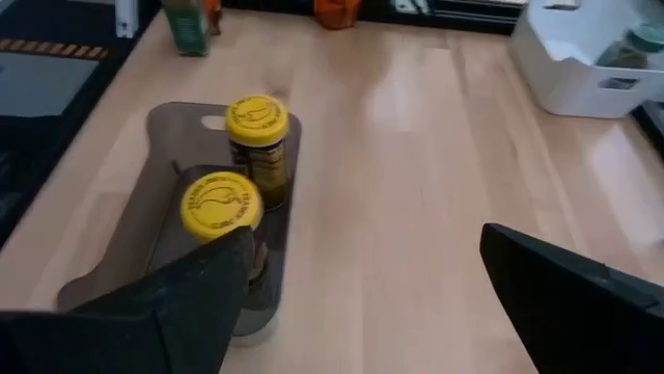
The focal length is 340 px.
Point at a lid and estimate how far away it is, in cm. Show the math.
Location: (644, 36)
Edge pixels: (644, 23), (644, 51)
Apparent size = 51 - 23 = 28 px
Real size ≈ 3.4 cm
Depth = focal length × real size / apparent size = 340 × 3.4 / 28 = 41.3 cm
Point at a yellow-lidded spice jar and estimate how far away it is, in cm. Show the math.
Location: (256, 114)
Edge pixels: (232, 152), (284, 152)
Apparent size = 284 - 232 = 52 px
Real size ≈ 4.1 cm
Depth = focal length × real size / apparent size = 340 × 4.1 / 52 = 26.8 cm
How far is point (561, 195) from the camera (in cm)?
38.1
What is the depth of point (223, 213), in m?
0.208
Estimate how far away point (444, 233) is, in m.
0.342
